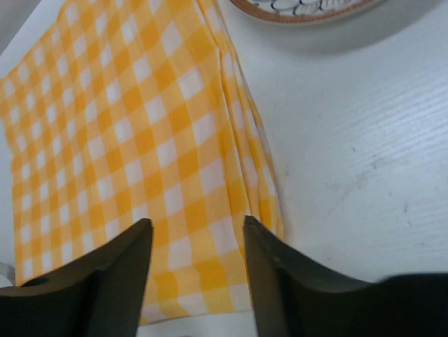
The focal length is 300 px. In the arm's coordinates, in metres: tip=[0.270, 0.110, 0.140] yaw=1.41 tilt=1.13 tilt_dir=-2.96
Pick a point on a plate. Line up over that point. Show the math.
Plate: pixel (283, 11)
Where the gripper would land: (277, 224)
Offset right in the image ≈ 0.021 m
Offset up in the image ≈ 0.156 m
Image right, in the arm's axes = (cos(yaw), sin(yaw)) = (cos(1.41), sin(1.41)) = (0.160, 0.987)
Image up, in the arm's axes = (-sin(yaw), cos(yaw)) = (-0.987, 0.160)
Move = offset right · image right + offset up · image up = 0.021 · (0.160, 0.987) + 0.156 · (-0.987, 0.160) = (-0.151, 0.046) m
New position = tip + move = (0.270, 0.110) + (-0.151, 0.046) = (0.119, 0.156) m
Length of the move = √((-0.151)² + 0.046²) = 0.158 m
Lined up before the move (within 0.02 m)? 0.158 ≥ 0.02, so no
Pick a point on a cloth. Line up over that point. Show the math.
Cloth: pixel (129, 116)
Where the gripper would land: (277, 224)
Offset right in the image ≈ -0.172 m
Offset up in the image ≈ 0.126 m
Image right, in the arm's axes = (cos(yaw), sin(yaw)) = (cos(1.41), sin(1.41)) = (0.160, 0.987)
Image up, in the arm's axes = (-sin(yaw), cos(yaw)) = (-0.987, 0.160)
Move = offset right · image right + offset up · image up = -0.172 · (0.160, 0.987) + 0.126 · (-0.987, 0.160) = (-0.152, -0.150) m
New position = tip + move = (0.270, 0.110) + (-0.152, -0.150) = (0.118, -0.040) m
Length of the move = √((-0.152)² + (-0.150)²) = 0.214 m
Lined up before the move (within 0.02 m)? 0.214 ≥ 0.02, so no
